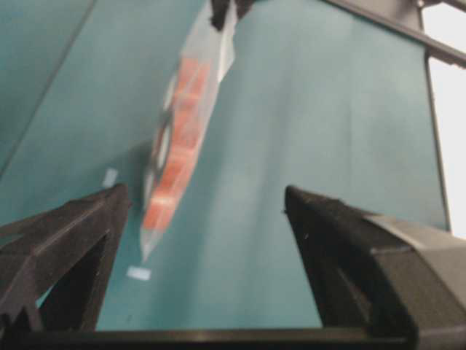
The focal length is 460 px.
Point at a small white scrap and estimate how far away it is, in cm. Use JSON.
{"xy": [141, 273], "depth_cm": 37.8}
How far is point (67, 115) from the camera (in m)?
0.437
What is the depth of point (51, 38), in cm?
48.5
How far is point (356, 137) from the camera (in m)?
0.559
